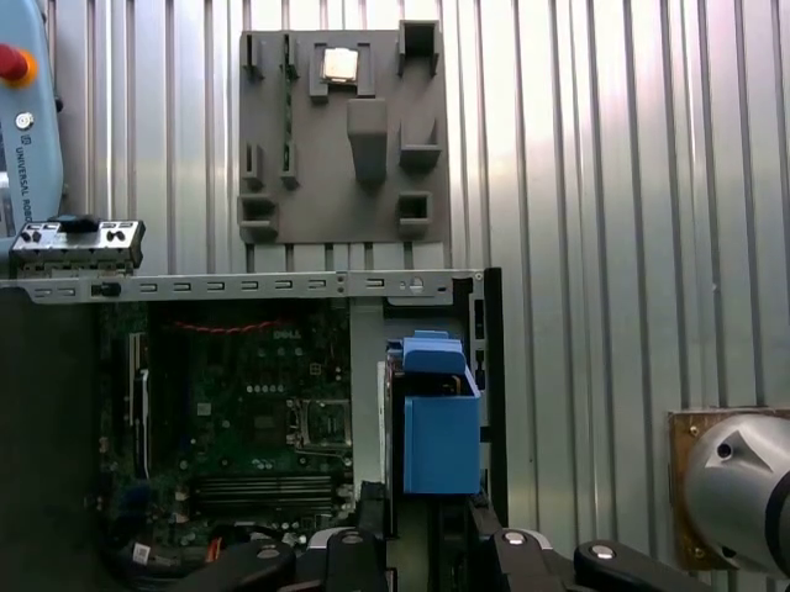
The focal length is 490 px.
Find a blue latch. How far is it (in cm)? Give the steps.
Pixel: (440, 422)
Endpoints: (404, 413), (479, 413)
Size in the image = 479 - 404 = 75 px
Real size ≈ 2.0 cm
Distance from the camera = focal length · real size / size in the image = 490 · 2.0 / 75 = 13.1 cm
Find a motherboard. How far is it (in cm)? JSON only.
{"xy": [226, 395], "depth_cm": 46.7}
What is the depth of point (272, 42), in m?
0.488
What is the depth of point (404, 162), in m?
0.480
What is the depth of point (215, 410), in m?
0.466
